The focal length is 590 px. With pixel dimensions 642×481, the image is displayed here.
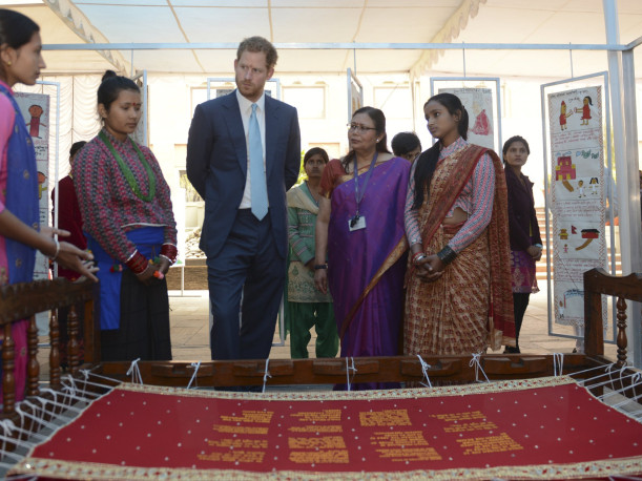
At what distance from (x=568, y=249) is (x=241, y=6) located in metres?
4.75

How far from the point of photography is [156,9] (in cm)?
681

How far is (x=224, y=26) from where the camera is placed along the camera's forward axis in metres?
7.46

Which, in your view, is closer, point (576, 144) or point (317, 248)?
point (317, 248)

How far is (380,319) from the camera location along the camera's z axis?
8.86 feet

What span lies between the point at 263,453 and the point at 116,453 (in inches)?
12.2

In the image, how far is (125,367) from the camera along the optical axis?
1771mm

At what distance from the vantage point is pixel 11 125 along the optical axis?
1.45m

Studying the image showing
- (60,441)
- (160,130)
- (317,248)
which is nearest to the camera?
(60,441)

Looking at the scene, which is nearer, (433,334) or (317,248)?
(433,334)

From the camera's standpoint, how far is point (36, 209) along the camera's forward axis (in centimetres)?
159

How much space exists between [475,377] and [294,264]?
1.99 m

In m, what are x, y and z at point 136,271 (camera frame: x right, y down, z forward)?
(-0.68, 0.11, 2.18)

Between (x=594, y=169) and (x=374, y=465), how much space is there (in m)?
3.16

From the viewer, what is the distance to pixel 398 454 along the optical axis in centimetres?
129

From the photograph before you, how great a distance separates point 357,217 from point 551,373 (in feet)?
3.99

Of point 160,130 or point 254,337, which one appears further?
point 160,130

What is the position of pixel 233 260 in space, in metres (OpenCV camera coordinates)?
(-0.36, 0.08, 2.43)

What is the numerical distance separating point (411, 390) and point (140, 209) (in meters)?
1.25

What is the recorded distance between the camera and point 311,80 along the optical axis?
10046 millimetres

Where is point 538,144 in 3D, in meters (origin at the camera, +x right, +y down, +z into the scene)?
(4.42, -1.95, 12.11)

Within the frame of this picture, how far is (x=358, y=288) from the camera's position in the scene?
273 cm

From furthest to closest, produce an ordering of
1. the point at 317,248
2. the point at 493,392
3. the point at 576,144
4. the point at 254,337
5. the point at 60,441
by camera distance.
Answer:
the point at 576,144 → the point at 317,248 → the point at 254,337 → the point at 493,392 → the point at 60,441
